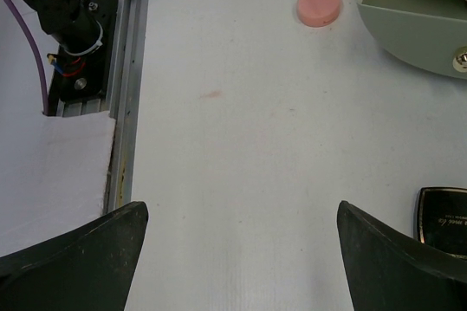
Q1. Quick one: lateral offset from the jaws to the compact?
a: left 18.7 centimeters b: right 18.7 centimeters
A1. b: right 18.7 centimeters

